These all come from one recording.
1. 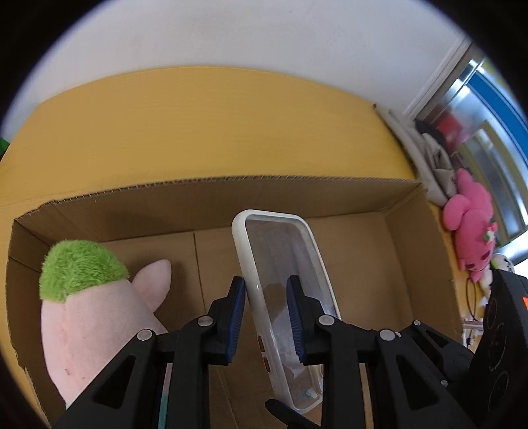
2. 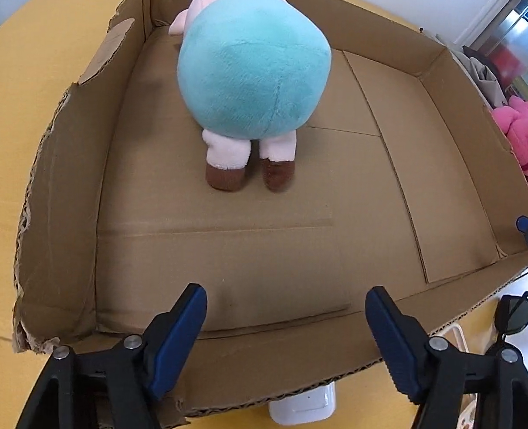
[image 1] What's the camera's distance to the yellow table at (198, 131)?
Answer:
25.4 cm.
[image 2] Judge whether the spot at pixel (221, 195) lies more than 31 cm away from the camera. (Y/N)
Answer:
N.
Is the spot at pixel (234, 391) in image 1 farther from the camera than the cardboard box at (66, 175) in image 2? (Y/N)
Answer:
Y.
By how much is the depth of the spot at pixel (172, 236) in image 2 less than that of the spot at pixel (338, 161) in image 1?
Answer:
13.4 cm.
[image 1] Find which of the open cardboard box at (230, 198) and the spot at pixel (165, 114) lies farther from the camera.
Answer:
The spot at pixel (165, 114).
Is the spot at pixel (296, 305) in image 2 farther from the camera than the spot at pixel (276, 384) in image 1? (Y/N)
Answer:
Y.
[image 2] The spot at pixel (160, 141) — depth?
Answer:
18.7 cm.
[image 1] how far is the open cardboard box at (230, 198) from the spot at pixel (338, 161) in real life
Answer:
21.5 cm.
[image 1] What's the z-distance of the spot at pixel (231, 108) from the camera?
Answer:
29.4 cm.
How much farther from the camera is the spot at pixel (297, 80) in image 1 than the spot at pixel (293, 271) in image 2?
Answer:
23.8 cm.
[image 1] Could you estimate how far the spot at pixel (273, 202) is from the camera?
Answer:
18.7 cm.
